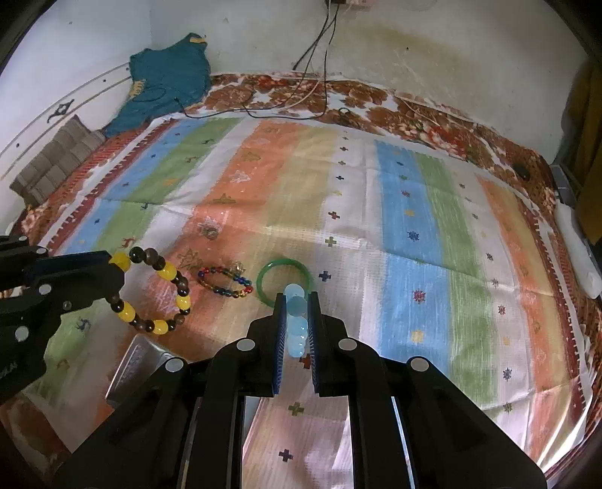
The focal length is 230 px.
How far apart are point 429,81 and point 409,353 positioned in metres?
0.947

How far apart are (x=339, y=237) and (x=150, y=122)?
75.3cm

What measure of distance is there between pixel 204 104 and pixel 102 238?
2.032ft

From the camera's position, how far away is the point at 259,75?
76.8 cm

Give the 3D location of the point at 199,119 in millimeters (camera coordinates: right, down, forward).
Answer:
(-314, -395, 596)

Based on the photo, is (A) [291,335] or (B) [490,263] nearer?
(A) [291,335]

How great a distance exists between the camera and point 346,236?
0.344 metres

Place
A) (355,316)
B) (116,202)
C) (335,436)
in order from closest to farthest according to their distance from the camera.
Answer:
(335,436) < (355,316) < (116,202)

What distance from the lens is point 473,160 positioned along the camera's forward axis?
579mm

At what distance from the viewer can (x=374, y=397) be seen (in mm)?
53

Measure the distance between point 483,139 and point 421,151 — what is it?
388 mm

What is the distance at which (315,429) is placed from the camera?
18.1 cm

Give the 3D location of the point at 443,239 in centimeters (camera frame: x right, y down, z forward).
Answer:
(25.9, -1.2, 36.2)

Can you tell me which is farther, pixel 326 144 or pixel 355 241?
pixel 326 144

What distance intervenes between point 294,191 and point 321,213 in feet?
0.237

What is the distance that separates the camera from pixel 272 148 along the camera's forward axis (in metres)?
0.489

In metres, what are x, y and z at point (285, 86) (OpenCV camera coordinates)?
(-0.056, -0.606, 0.727)

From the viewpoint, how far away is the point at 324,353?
0.077m

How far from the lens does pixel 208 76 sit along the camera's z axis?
740 millimetres

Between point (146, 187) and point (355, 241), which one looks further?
point (146, 187)

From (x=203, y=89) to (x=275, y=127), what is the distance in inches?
17.76

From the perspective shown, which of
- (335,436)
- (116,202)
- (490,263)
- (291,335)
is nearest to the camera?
(291,335)

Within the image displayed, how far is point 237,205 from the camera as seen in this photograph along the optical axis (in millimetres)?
377
